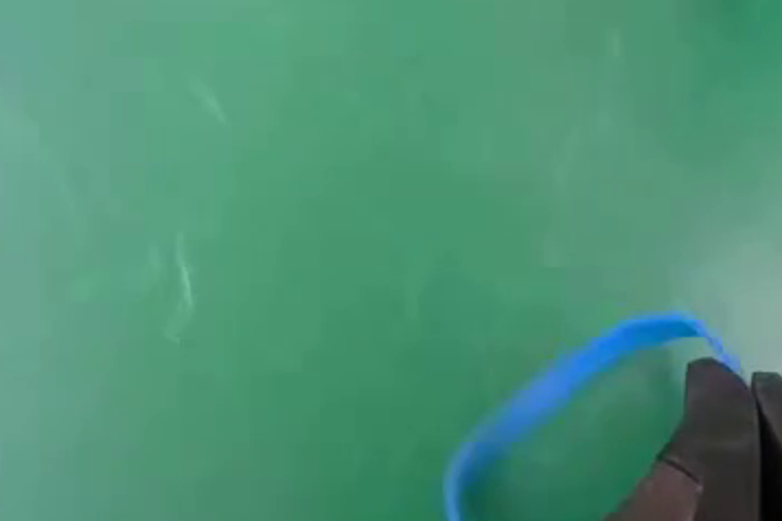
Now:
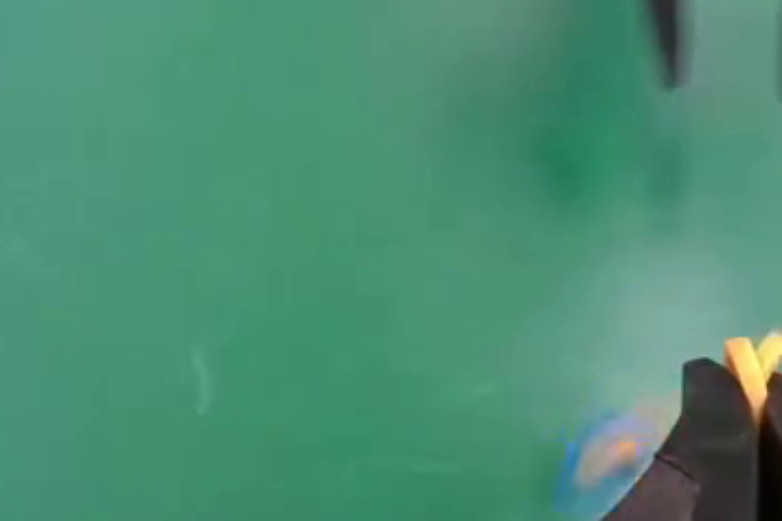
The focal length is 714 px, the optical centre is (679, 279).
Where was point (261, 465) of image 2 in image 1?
[244, 435]
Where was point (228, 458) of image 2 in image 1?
[192, 419]
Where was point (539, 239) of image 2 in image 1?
[713, 97]
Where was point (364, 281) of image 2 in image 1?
[430, 145]
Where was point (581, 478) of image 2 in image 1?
hidden
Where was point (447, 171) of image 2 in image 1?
out of view
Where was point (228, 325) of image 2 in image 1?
[212, 201]
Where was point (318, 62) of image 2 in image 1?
out of view
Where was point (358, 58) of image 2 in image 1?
out of view
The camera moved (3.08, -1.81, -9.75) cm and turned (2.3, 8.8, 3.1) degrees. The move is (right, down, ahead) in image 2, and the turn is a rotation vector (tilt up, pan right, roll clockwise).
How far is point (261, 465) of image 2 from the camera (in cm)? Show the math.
In image 1: (244, 435)
Lens distortion: small
With the camera's turn undone = (244, 435) rotated by (-2.3, -8.8, -3.1) degrees = (82, 515)
Shift in x = 82 - 261 = -179 px
Pixels from centre = 82 - 679 = -597 px
Depth = (focal length * move right - pixels from centre * move ahead) / shift = (714 * 3.08 - (-597) * (-9.75)) / (-179) = (2199.12 - 5820.75) / (-179) = -3621.63 / (-179) = 20.2 cm
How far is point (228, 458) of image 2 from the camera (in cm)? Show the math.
In image 1: (192, 419)
Lens distortion: small
With the camera's turn undone = (192, 419) rotated by (-2.3, -8.8, -3.1) degrees = (15, 503)
Shift in x = 15 - 228 = -213 px
Pixels from centre = 15 - 679 = -664 px
Depth = (focal length * move right - pixels from centre * move ahead) / shift = (714 * 3.08 - (-664) * (-9.75)) / (-213) = (2199.12 - 6474) / (-213) = -4274.88 / (-213) = 20.1 cm
